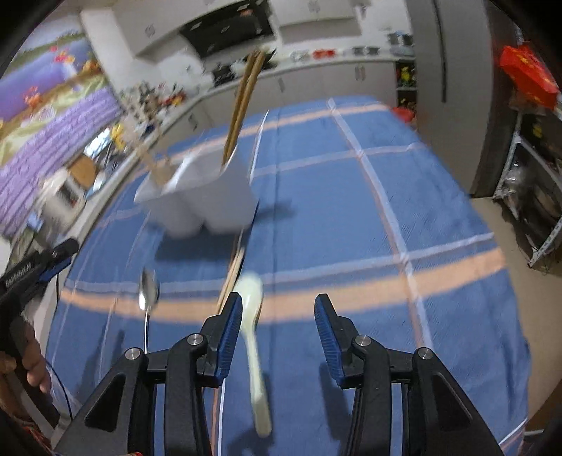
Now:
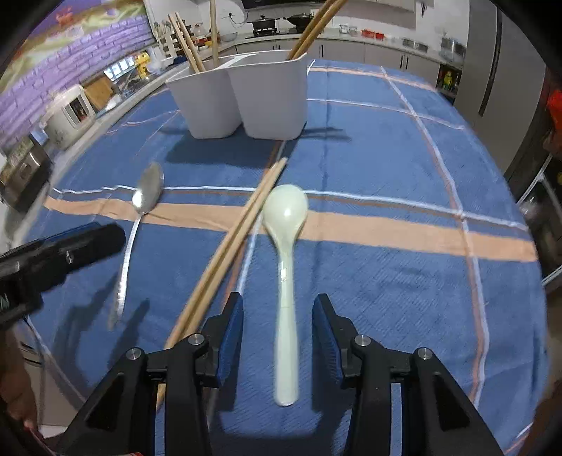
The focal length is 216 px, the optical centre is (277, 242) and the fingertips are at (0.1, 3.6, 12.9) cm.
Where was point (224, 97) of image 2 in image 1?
[184, 210]
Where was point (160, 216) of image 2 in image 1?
[162, 315]
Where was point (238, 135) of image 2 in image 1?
[206, 230]
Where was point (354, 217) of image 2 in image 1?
[300, 294]
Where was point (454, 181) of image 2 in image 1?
[398, 222]
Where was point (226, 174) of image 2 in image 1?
[202, 270]
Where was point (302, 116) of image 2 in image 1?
[250, 205]
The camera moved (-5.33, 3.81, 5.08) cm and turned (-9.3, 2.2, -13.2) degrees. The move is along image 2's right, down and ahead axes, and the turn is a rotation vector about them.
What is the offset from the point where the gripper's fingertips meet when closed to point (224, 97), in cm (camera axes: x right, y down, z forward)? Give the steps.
Match in image 1: (184, 210)
Lens distortion: too large to triangulate
Depth by eye ≈ 18.4 cm
Right of the camera ≈ -5.6 cm
Down from the camera ≈ -15.2 cm
From the fingertips = (right, down, depth) - fingertips = (-5.6, -15.2, 18.4) - (0.1, 3.6, 12.9) = (-5.7, -18.8, 5.5) cm
Between the fingers? no
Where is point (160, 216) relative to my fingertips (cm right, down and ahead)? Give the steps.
Match in image 1: (162, 315)
Lens distortion: too large to triangulate
Depth by eye ≈ 18.1 cm
Right of the camera ≈ -11.0 cm
Down from the camera ≈ -2.5 cm
From the fingertips = (right, down, depth) - fingertips = (-11.0, -2.5, 18.1) - (0.1, 3.6, 12.9) = (-11.1, -6.1, 5.2) cm
Between the fingers? no
